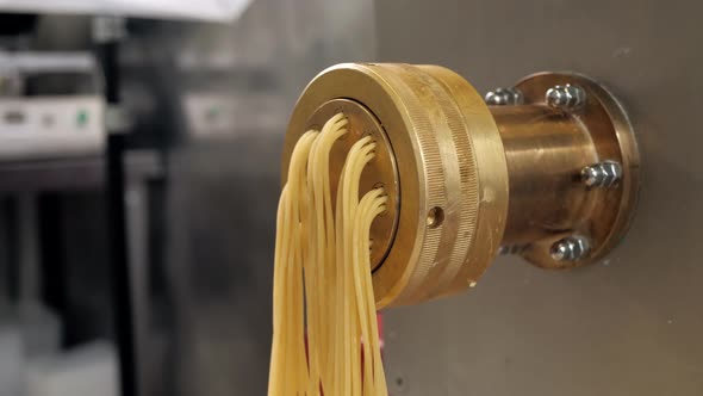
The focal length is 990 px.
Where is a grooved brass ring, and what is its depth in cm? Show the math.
Location: (425, 173)
Opposite edges: (385, 66), (468, 285)
Span in pixels = √((468 − 385)² + (285 − 66)²) = 234 px
Physical span ≈ 9.5 cm
Distance from the camera = focal length × physical span ÷ span in pixels = 990 × 9.5 ÷ 234 = 40.2 cm
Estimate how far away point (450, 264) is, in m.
0.404
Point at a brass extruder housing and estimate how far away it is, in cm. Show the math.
Location: (478, 171)
Opposite edges: (285, 142), (635, 195)
Span in pixels = √((635 − 285)² + (195 − 142)²) = 354 px
Physical span ≈ 14.8 cm
Distance from the camera = focal length × physical span ÷ span in pixels = 990 × 14.8 ÷ 354 = 41.4 cm
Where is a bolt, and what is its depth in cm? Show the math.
Location: (566, 97)
Opposite edges: (545, 97), (585, 97)
Span in pixels = 585 − 545 = 40 px
Physical span ≈ 1.9 cm
Distance from the camera = focal length × physical span ÷ span in pixels = 990 × 1.9 ÷ 40 = 47.0 cm
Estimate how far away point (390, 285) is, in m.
0.408
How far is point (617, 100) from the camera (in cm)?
46.0
